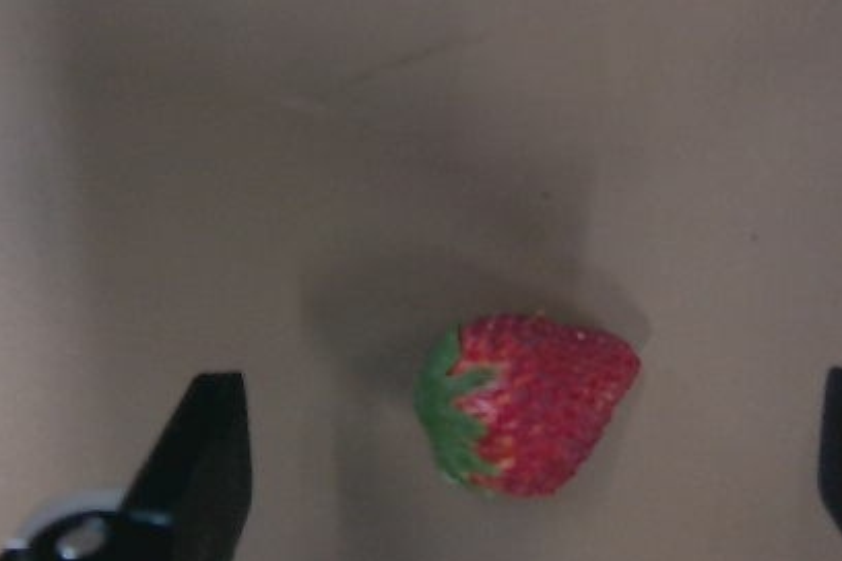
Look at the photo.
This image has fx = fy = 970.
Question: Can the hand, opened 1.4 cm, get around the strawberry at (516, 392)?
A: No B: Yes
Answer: A: No

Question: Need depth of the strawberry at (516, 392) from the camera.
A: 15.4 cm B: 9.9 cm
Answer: A: 15.4 cm

